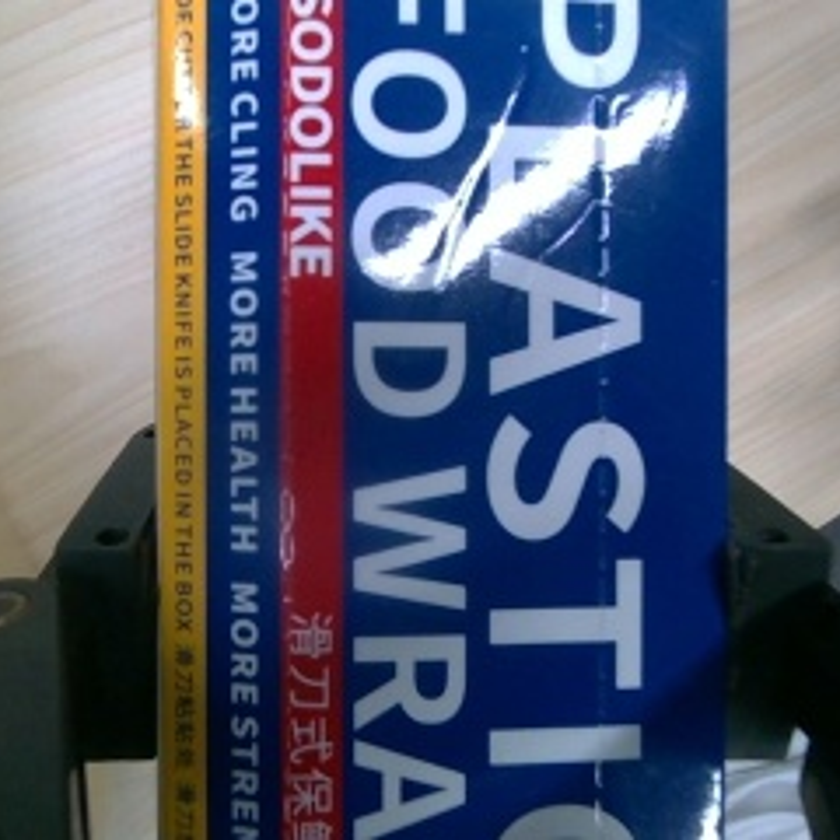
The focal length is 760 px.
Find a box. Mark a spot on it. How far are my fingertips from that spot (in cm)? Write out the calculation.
Where the fingertips would meet: at (394, 470), depth: about 11.4 cm
Box: at (446, 421), depth: about 7.3 cm
Forward = object depth - fingertip depth = 7.3 - 11.4 = -4.1 cm
Right of the fingertips: about 0.2 cm
Down from the fingertips: about -0.7 cm
Total distance = sqrt(forward^2 + right^2 + down^2) = sqrt((-4.1)^2 + 0.2^2 + (-0.7)^2) = 4.2 cm
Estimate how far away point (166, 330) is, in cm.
7.2
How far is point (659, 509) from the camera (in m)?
0.074
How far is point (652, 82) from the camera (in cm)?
7.3
